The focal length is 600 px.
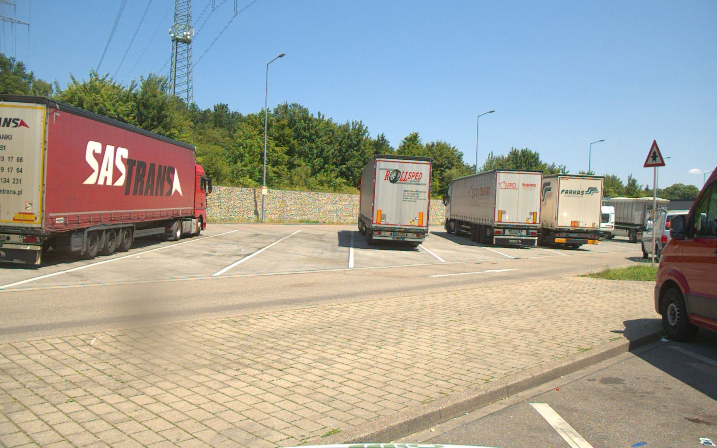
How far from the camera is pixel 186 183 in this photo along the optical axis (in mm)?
26709

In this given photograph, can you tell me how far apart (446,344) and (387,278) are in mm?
8520

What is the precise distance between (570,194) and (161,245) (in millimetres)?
21586

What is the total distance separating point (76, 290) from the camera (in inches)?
471

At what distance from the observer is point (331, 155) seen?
58.2 meters

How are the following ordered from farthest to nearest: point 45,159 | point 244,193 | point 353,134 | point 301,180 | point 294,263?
point 353,134, point 301,180, point 244,193, point 294,263, point 45,159

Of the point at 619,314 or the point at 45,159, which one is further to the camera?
the point at 45,159

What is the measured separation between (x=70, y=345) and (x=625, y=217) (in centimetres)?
4795

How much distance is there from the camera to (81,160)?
16.5 m

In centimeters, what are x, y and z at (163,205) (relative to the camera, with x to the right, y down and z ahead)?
(-790, -56, 2373)

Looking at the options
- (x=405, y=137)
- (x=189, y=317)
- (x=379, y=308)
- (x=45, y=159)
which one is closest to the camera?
(x=189, y=317)

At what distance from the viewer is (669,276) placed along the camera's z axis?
27.3 feet

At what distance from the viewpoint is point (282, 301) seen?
10.5 metres

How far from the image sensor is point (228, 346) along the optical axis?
6433 millimetres

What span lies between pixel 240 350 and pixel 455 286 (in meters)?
7.91

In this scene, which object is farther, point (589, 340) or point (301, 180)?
point (301, 180)

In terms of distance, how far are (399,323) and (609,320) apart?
3236 millimetres

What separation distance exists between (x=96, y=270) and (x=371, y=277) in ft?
23.1

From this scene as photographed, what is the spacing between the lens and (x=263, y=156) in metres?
52.7

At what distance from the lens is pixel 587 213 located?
109 feet

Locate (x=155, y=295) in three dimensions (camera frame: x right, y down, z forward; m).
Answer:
(-3.89, 1.34, 11.23)

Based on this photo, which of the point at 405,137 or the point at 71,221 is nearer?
the point at 71,221

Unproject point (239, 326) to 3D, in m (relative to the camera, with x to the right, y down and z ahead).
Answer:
(-1.56, 1.27, 7.54)
